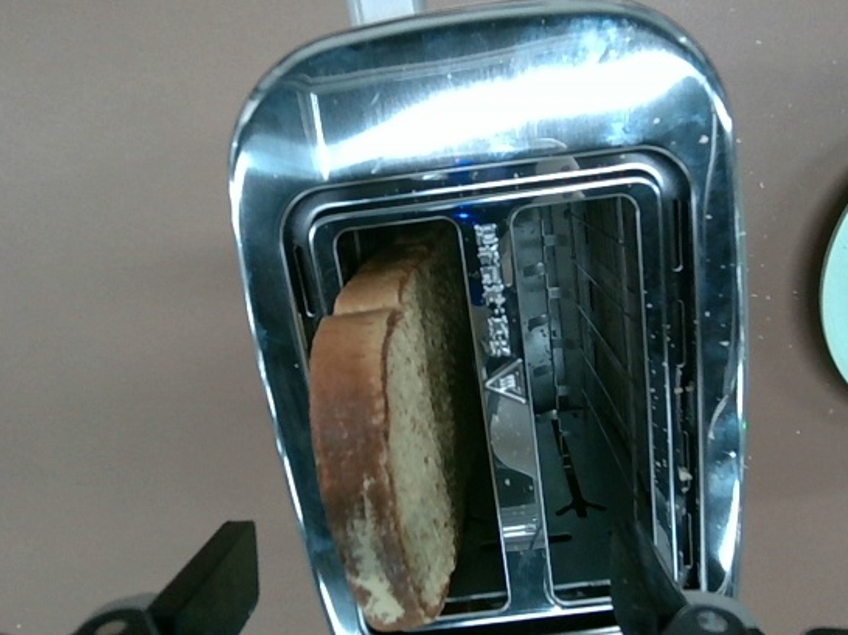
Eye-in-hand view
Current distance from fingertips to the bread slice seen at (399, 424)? 33 millimeters.
